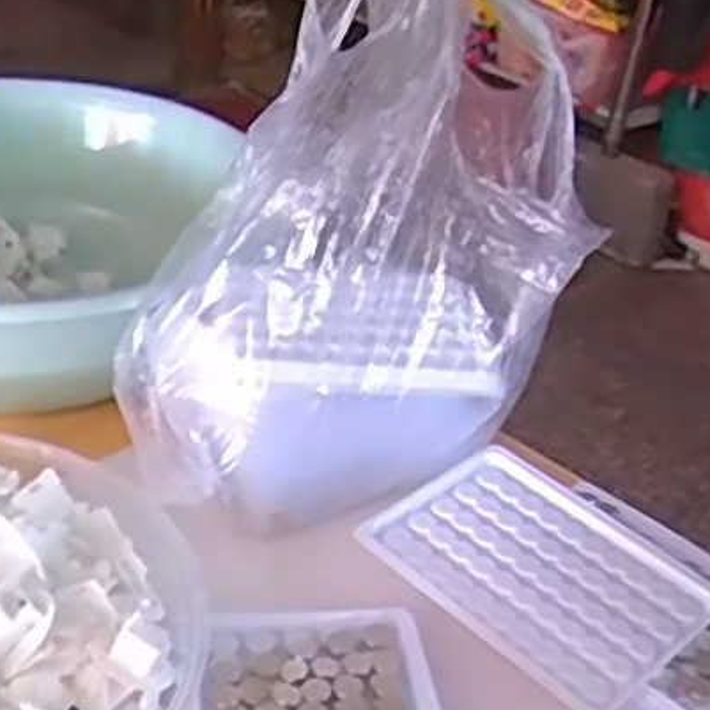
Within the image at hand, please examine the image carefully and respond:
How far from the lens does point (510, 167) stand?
1.671ft

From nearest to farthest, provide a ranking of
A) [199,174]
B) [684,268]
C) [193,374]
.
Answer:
[193,374] → [199,174] → [684,268]

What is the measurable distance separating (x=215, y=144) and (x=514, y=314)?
0.313 meters

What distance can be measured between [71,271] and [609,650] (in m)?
0.410

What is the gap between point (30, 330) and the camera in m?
0.518

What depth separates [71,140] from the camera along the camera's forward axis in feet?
2.348

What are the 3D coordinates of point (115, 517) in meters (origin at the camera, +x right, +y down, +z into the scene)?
(-0.101, 0.069, 0.467)

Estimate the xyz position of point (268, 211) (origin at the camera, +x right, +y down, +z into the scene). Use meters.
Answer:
(-0.034, -0.056, 0.439)

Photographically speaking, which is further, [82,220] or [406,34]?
[82,220]

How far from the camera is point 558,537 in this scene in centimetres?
49.1

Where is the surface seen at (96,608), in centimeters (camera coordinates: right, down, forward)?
(-10.0, 9.8, 42.5)

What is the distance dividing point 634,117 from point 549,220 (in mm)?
2233

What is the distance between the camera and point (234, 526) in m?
0.503

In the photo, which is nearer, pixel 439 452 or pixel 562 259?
pixel 562 259

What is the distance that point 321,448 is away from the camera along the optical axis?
50.0 cm

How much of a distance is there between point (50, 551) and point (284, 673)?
10.8 centimetres

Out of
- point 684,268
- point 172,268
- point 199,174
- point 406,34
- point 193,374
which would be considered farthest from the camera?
point 684,268

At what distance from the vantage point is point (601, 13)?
2.421 meters

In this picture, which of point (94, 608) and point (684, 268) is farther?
point (684, 268)

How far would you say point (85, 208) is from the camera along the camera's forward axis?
72.5 cm

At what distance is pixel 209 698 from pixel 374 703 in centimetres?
6.3

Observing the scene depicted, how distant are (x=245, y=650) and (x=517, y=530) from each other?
0.133m

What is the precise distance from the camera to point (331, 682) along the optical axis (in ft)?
1.402
